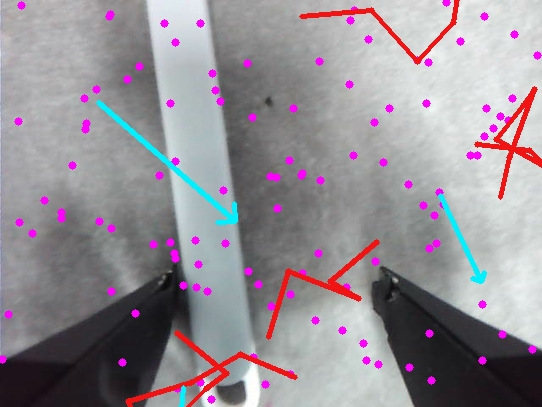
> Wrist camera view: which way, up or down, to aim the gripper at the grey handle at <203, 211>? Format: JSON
{"answer": "up"}
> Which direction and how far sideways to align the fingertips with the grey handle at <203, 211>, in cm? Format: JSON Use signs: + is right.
{"right_cm": -2.4}
